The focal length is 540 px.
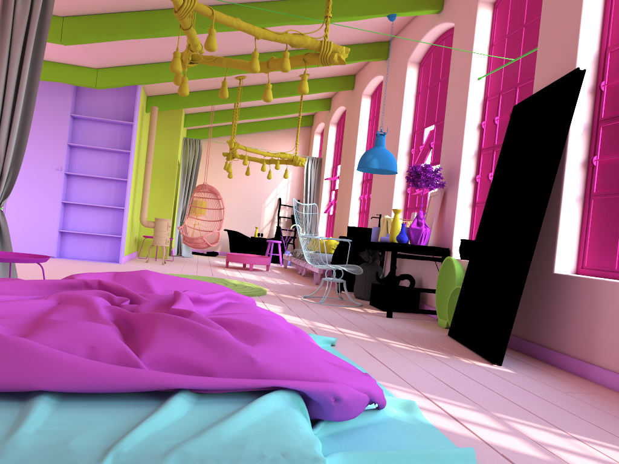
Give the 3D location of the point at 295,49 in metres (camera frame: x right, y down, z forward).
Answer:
(-0.22, -3.00, 8.50)

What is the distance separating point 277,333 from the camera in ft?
6.94

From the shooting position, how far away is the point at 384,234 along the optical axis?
680 centimetres

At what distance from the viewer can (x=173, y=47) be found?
7.54 metres

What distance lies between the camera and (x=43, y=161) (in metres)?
8.55

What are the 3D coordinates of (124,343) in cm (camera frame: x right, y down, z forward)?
(-66, 38, 191)

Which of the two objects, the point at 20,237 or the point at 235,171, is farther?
the point at 235,171

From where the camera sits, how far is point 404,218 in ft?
26.2

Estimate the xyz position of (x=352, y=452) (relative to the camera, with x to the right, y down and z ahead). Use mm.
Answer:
(155, 769, 1924)

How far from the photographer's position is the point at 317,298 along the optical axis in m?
6.86

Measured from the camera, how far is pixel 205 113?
481 inches

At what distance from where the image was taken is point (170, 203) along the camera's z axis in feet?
36.4

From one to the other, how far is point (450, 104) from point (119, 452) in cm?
584

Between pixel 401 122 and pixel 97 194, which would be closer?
pixel 401 122

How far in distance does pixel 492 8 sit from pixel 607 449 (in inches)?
200

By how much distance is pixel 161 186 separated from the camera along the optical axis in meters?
11.1

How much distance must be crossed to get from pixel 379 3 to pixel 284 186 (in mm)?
8455

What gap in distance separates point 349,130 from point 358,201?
162 cm

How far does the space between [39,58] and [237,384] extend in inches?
150

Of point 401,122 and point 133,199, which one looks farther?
point 133,199

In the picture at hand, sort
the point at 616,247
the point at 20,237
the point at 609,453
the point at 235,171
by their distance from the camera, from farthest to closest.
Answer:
1. the point at 235,171
2. the point at 20,237
3. the point at 616,247
4. the point at 609,453

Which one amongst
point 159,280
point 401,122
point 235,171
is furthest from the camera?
point 235,171

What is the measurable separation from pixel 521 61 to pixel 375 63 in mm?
4516
